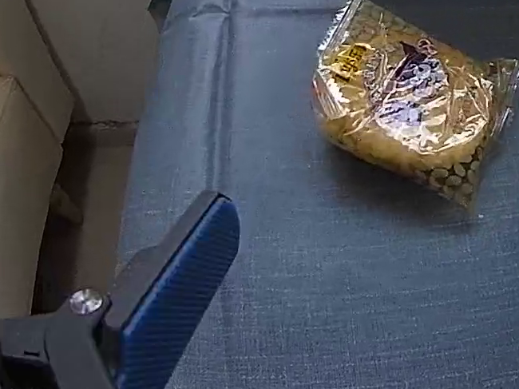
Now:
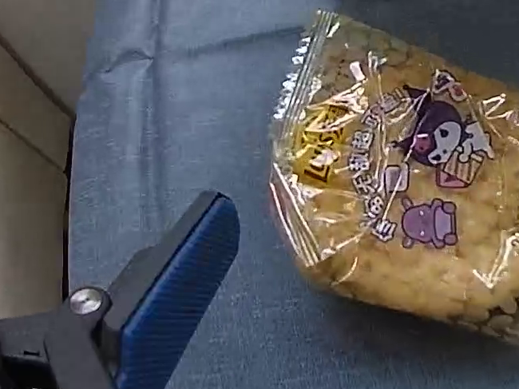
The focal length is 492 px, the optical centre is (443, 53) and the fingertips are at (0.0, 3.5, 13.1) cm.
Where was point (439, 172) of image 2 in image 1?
[414, 88]
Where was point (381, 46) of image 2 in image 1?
[389, 20]
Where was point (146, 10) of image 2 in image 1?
out of view
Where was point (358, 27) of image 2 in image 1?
[376, 8]
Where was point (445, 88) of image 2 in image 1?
[425, 47]
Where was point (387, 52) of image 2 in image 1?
[392, 23]
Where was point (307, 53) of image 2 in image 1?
[343, 17]
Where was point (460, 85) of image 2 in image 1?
[434, 47]
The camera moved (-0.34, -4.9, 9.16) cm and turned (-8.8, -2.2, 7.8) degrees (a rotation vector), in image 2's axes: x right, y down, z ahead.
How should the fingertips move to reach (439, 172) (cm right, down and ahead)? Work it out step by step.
Match in image 1: (414, 88)
Lens distortion: small
With the camera's turn undone = (414, 88) rotated by (8.8, 2.2, -7.8) degrees = (433, 15)
Shift in y = 15 - 172 = -157 px
Pixels from centre = 15 - 53 = -38 px
Depth = (focal length * move down - pixels from centre * move ahead) / shift = (492 * (-4.9) - (-38) * 9.16) / (-157) = (-2410.8 - (-348.08)) / (-157) = -2062.72 / (-157) = 13.1 cm
Right of the camera = (x - centre x) * depth / focal length = (439 - 443) * 13.1 / 492 = -0.1 cm
Down from the camera = (y - centre y) * depth / focal length = (172 - 53) * 13.1 / 492 = 3.2 cm
Offset = (right, down, depth) - fingertips = (-0.1, 3.2, 13.1) - (0.0, 3.5, 13.1) = (-0.1, -0.3, 0.0) cm
Between the fingers? yes
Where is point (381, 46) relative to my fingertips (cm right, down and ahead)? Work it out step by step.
Match in image 1: (389, 20)
Lens distortion: small
With the camera's turn undone = (389, 20) rotated by (8.8, 2.2, -7.8) degrees = (398, -50)
Shift in y = -50 - 46 = -96 px
Pixels from centre = -50 - 53 = -103 px
Depth = (focal length * move down - pixels from centre * move ahead) / shift = (492 * (-4.9) - (-103) * 9.16) / (-96) = (-2410.8 - (-943.48)) / (-96) = -1467.32 / (-96) = 15.3 cm
Right of the camera = (x - centre x) * depth / focal length = (381 - 443) * 15.3 / 492 = -1.9 cm
Down from the camera = (y - centre y) * depth / focal length = (46 - 53) * 15.3 / 492 = -0.2 cm
Offset = (right, down, depth) - fingertips = (-1.9, -0.2, 15.3) - (0.0, 3.5, 13.1) = (-1.9, -3.7, 2.2) cm
Between the fingers? no
